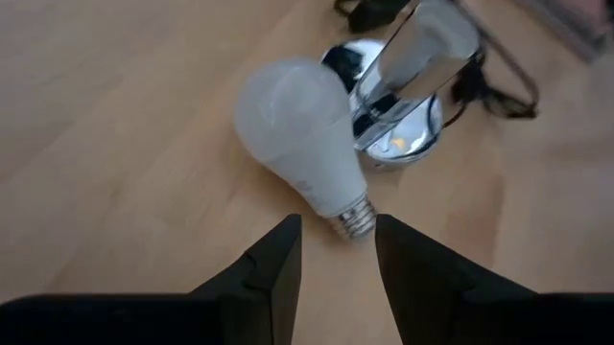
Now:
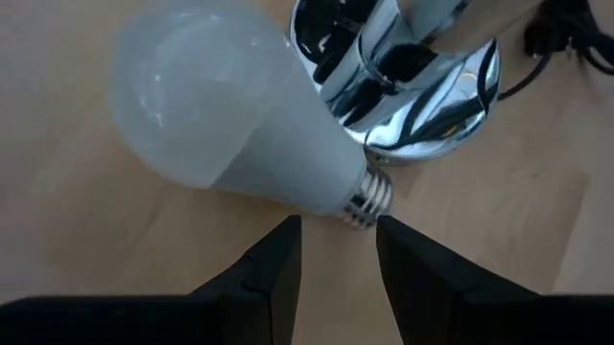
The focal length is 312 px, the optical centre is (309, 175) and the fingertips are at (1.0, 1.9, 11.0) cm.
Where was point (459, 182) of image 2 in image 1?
[424, 184]
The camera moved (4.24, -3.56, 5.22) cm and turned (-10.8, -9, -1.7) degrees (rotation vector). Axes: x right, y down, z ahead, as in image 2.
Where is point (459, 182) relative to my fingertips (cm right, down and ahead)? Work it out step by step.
Same point in image 1: (424, 184)
Lens distortion: small
With the camera's turn undone = (424, 184) rotated by (10.8, 9, 1.7) degrees = (486, 128)
Shift in y = 128 - 182 = -54 px
Pixels from centre = 128 - 175 = -47 px
Depth = (focal length * move down - pixels from centre * move ahead) / shift = (312 * (-3.56) - (-47) * 5.22) / (-54) = (-1110.72 - (-245.34)) / (-54) = -865.38 / (-54) = 16.0 cm
Right of the camera = (x - centre x) * depth / focal length = (459 - 309) * 16.0 / 312 = 7.7 cm
Down from the camera = (y - centre y) * depth / focal length = (182 - 175) * 16.0 / 312 = 0.4 cm
From the fingertips = (right, down, depth) - fingertips = (7.7, 0.4, 16.0) - (1.0, 1.9, 11.0) = (6.7, -1.5, 5.0) cm
If I closed now, would that point be between the fingertips? no
